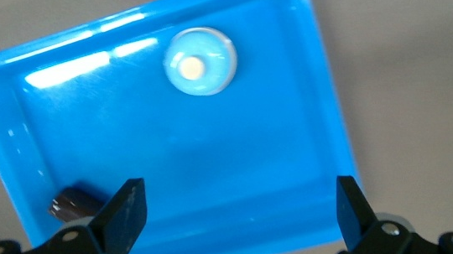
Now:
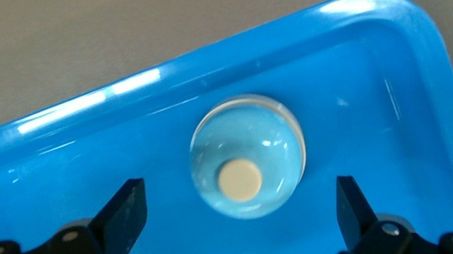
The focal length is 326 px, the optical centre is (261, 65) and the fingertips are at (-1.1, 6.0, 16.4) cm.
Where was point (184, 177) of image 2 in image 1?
[162, 75]
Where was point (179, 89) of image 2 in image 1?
[158, 19]
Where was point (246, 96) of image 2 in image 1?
[201, 27]
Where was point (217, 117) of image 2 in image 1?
[181, 35]
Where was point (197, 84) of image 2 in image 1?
[170, 16]
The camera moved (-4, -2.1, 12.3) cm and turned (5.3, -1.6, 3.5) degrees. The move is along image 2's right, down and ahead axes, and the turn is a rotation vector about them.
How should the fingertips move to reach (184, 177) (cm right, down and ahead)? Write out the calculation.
In image 1: (162, 75)
Lens distortion: small
Corrected for the turn = (162, 75) rotated by (-5.3, 1.6, -3.5) degrees = (173, 111)
Disparity in y = 111 − 177 = -66 px
Pixels from centre = 111 − 65 = 46 px
Depth = (focal length × move down − pixels from centre × move ahead) / disparity = (326 × (-2.1) − 46 × 12.3) / (-66) = (-684.6 − 565.8) / (-66) = -1250.4 / (-66) = 18.9 cm
Right of the camera = (x − centre x) × depth / focal length = (184 − 261) × 18.9 / 326 = -4.5 cm
Down from the camera = (y − centre y) × depth / focal length = (177 − 65) × 18.9 / 326 = 6.5 cm
From the fingertips = (right, down, depth) − fingertips = (-4.5, 6.5, 18.9) − (-1.1, 6.0, 16.4) = (-3.4, 0.5, 2.5) cm
If I closed now, would that point be between the fingertips? no
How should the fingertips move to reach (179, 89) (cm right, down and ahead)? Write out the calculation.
In image 1: (158, 19)
Lens distortion: small
Corrected for the turn = (158, 19) rotated by (-5.3, 1.6, -3.5) degrees = (167, 56)
Disparity in y = 56 − 89 = -33 px
Pixels from centre = 56 − 65 = -9 px
Depth = (focal length × move down − pixels from centre × move ahead) / disparity = (326 × (-2.1) − (-9) × 12.3) / (-33) = (-684.6 − (-110.7)) / (-33) = -573.9 / (-33) = 17.4 cm
Right of the camera = (x − centre x) × depth / focal length = (179 − 261) × 17.4 / 326 = -4.4 cm
Down from the camera = (y − centre y) × depth / focal length = (89 − 65) × 17.4 / 326 = 1.3 cm
From the fingertips = (right, down, depth) − fingertips = (-4.4, 1.3, 17.4) − (-1.1, 6.0, 16.4) = (-3.3, -4.7, 1.0) cm
If I closed now, would that point be between the fingertips? no
